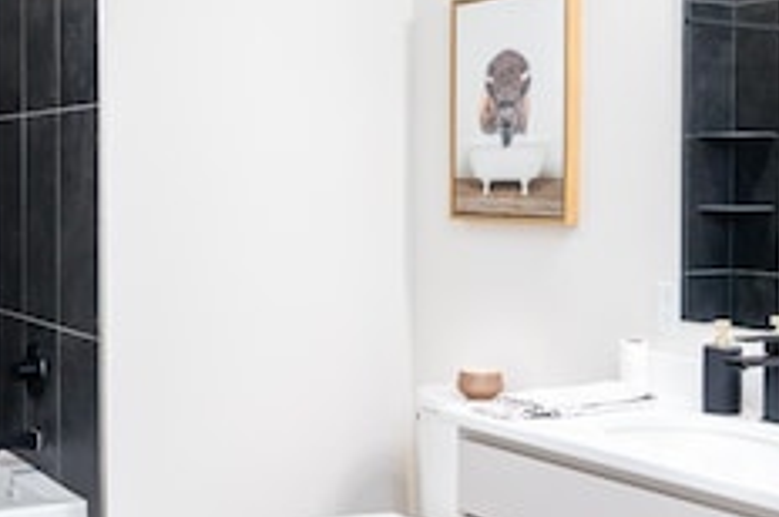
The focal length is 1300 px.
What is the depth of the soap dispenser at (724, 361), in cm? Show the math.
Endpoints: (722, 318), (722, 416)
Real size ≈ 20.5 cm
Apparent size = 416 − 318 = 98 px
Distance = focal length × real size ÷ apparent size = 1300 × 20.5 ÷ 98 = 271.9 cm
